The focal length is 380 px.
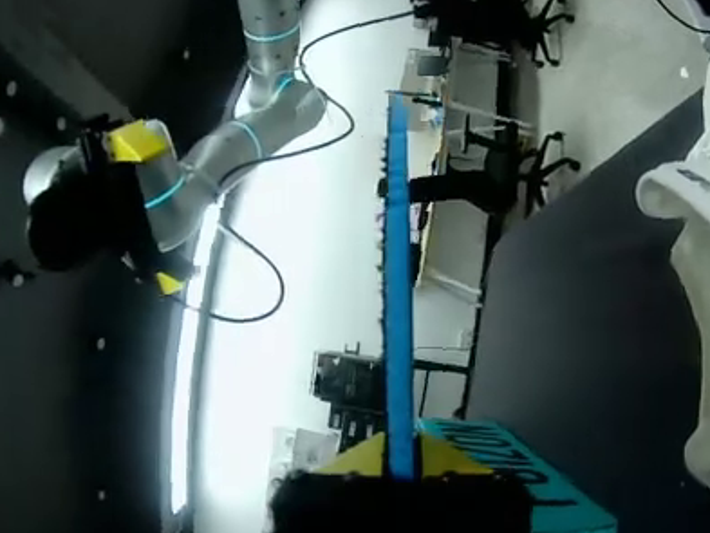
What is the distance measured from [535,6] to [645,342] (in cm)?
370.7

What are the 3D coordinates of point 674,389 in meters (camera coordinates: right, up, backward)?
(0.268, -0.098, -0.224)

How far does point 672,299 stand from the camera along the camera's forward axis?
252 millimetres

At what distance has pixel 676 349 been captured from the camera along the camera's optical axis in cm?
23.5

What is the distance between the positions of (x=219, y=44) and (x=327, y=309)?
3048mm

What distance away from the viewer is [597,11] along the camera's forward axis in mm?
1601

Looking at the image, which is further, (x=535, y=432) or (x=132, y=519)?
(x=132, y=519)

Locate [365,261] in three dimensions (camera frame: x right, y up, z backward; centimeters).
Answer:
(8.9, 4.6, -314.2)

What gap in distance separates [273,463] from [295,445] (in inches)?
18.53

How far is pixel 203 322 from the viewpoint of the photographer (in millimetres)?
3179

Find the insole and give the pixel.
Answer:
(398, 311)

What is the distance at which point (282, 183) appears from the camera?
10.810 feet

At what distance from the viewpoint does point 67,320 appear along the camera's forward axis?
2359mm

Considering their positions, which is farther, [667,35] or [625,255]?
[667,35]

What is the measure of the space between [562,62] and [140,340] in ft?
13.84

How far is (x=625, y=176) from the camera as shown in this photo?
0.35 metres

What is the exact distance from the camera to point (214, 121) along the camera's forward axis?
324.2cm

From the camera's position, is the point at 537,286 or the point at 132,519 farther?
the point at 132,519
